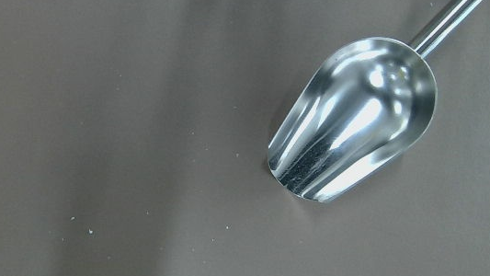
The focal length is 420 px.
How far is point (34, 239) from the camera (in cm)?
36.5
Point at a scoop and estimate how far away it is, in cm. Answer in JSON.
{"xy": [366, 106], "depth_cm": 35.0}
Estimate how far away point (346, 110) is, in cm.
35.0
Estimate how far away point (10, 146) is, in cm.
37.1
